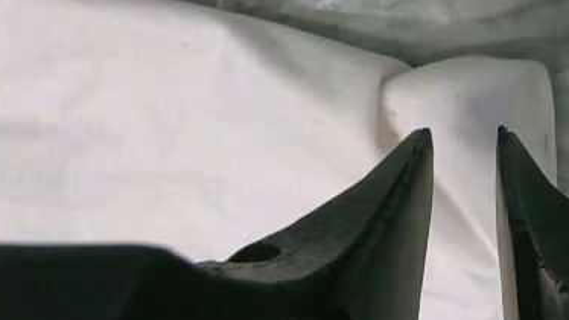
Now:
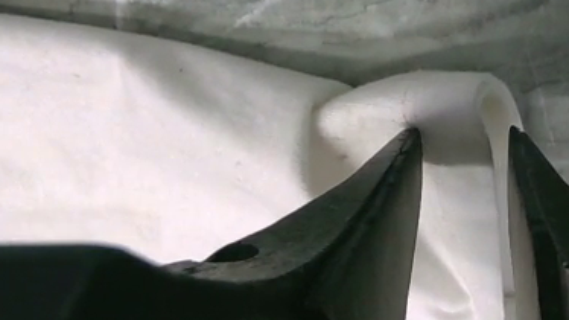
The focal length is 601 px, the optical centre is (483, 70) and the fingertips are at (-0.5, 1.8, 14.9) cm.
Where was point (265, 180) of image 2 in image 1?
[339, 137]
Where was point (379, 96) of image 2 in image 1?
[434, 76]
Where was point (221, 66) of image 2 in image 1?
[305, 41]
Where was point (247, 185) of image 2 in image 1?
[321, 143]
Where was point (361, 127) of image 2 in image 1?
[416, 103]
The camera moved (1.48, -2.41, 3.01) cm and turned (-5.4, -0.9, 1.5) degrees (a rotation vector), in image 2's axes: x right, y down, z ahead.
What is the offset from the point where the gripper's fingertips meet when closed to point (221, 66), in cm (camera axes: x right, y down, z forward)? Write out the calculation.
In image 1: (305, 41)
Lens distortion: small
Without the rotation = (305, 41) rotated by (5.4, 0.9, -1.5) degrees = (312, -11)
Shift in x = 312 - 221 = 91 px
Pixels from centre = 312 - 483 = -171 px
Depth = (focal length × move right - pixels from centre × move ahead) / shift = (601 × 1.48 - (-171) × 3.01) / 91 = (889.48 - (-514.71)) / 91 = 1404.19 / 91 = 15.4 cm
Right of the camera = (x - centre x) × depth / focal length = (221 - 483) × 15.4 / 601 = -6.7 cm
Down from the camera = (y - centre y) × depth / focal length = (66 - 70) × 15.4 / 601 = -0.1 cm
Offset = (right, down, depth) - fingertips = (-6.7, -0.1, 15.4) - (-0.5, 1.8, 14.9) = (-6.2, -1.9, 0.5) cm
If I closed now, would that point be between the fingertips? no
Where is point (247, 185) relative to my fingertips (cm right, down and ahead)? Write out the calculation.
In image 1: (321, 143)
Lens distortion: small
Without the rotation = (321, 143) rotated by (5.4, 0.9, -1.5) degrees = (333, 90)
Shift in y = 90 - 185 = -95 px
Pixels from centre = 90 - 70 = 20 px
Depth = (focal length × move down - pixels from centre × move ahead) / shift = (601 × (-2.41) - 20 × 3.01) / (-95) = (-1448.41 - 60.2) / (-95) = -1508.61 / (-95) = 15.9 cm
Right of the camera = (x - centre x) × depth / focal length = (247 - 483) × 15.9 / 601 = -6.2 cm
Down from the camera = (y - centre y) × depth / focal length = (185 - 70) × 15.9 / 601 = 3.0 cm
Offset = (right, down, depth) - fingertips = (-6.2, 3.0, 15.9) - (-0.5, 1.8, 14.9) = (-5.7, 1.2, 1.0) cm
If I closed now, would that point be between the fingertips? no
